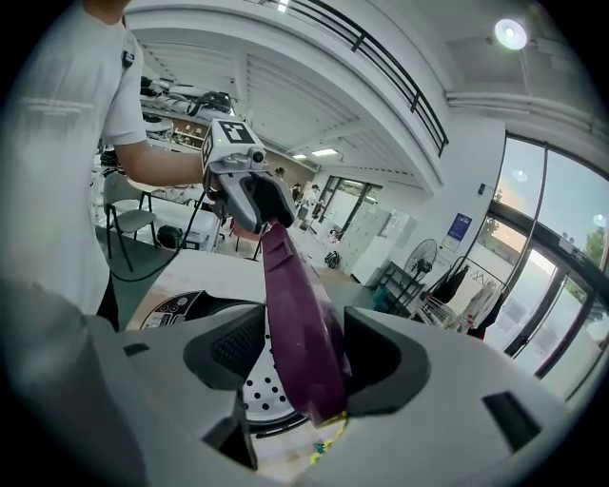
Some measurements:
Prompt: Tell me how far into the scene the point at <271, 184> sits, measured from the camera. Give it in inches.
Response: Roughly 8.4in.

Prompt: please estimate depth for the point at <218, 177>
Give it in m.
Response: It's about 0.175m away.

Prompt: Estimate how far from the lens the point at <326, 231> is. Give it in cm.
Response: Looks like 494.7cm.

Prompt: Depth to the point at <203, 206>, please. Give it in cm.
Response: It's roughly 188.4cm from the lens.

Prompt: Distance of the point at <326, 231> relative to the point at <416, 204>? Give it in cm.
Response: The distance is about 290.0cm.

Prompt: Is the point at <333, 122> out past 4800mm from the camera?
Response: nope

